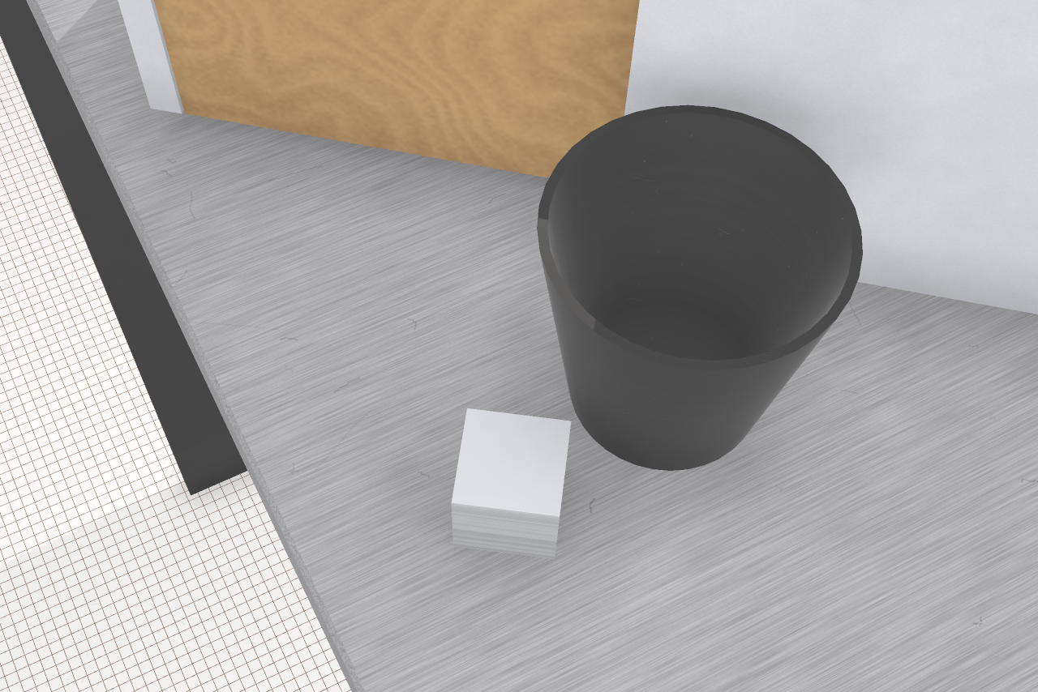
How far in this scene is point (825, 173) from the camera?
405 mm

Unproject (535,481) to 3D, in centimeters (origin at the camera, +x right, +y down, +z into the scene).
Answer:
(0.5, 4.0, 41.4)

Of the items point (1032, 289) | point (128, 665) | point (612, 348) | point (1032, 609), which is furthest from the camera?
point (128, 665)

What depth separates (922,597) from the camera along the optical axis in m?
0.432

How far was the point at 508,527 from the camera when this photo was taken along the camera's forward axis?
41.9 cm

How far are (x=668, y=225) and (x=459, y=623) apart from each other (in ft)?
0.467

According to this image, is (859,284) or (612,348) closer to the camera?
(612,348)

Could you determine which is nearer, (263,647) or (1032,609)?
(1032,609)

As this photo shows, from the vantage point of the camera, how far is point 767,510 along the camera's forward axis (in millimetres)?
446

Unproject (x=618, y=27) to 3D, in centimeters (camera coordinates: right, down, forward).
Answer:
(3.1, -9.8, 43.2)

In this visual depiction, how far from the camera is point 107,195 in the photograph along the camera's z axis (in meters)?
1.051

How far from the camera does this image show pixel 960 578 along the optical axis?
435 millimetres

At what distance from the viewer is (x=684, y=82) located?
0.426 metres

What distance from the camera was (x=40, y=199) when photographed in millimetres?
1666

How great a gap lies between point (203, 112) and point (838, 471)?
259 millimetres

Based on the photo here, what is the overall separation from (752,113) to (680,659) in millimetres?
168

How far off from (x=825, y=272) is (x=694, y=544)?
0.095 m

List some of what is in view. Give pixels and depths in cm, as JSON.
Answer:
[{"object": "block", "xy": [509, 483], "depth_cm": 41.3}]
